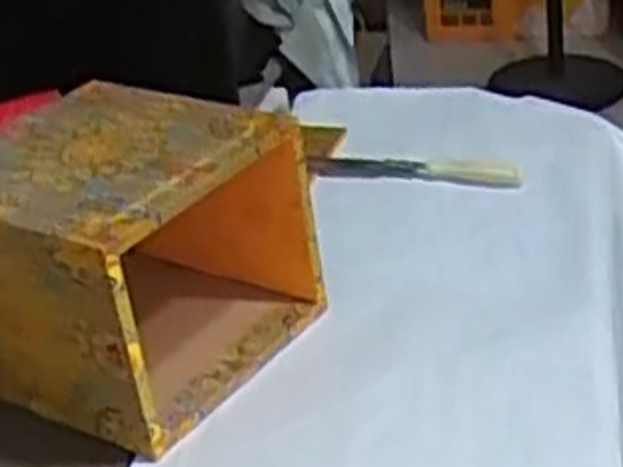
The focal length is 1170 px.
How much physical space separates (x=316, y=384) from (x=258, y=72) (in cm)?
95.3

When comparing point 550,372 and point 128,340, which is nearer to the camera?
point 128,340

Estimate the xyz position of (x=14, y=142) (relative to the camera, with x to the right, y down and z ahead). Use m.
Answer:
(-0.186, -0.057, 0.741)

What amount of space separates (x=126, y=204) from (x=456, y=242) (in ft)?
0.949

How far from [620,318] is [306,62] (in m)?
0.993

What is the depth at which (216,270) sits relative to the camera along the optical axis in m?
0.838

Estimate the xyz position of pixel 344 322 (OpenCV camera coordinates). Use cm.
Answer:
(2.2, 5.9, 77.1)

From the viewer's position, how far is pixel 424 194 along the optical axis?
92.2 cm

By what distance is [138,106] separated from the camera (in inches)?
29.94

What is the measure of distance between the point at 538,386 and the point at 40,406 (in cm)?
30.6

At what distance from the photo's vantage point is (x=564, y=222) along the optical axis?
0.883 m

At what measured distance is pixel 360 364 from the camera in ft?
2.419

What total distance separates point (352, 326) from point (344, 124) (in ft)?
1.037

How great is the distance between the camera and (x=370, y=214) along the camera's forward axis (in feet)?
2.916

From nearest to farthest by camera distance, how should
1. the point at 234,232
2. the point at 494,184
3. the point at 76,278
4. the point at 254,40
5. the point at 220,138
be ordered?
the point at 76,278 < the point at 220,138 < the point at 234,232 < the point at 494,184 < the point at 254,40

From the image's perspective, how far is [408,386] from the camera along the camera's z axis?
0.718 m

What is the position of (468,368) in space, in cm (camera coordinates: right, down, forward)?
(9.9, 8.5, 73.7)

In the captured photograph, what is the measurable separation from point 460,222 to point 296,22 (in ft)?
2.915

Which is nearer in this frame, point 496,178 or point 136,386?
point 136,386

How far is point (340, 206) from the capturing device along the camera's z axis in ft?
2.957

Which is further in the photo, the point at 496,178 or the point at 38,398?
the point at 496,178

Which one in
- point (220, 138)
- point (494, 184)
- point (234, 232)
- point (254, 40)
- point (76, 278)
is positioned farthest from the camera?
point (254, 40)

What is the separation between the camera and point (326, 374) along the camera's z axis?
0.730 meters
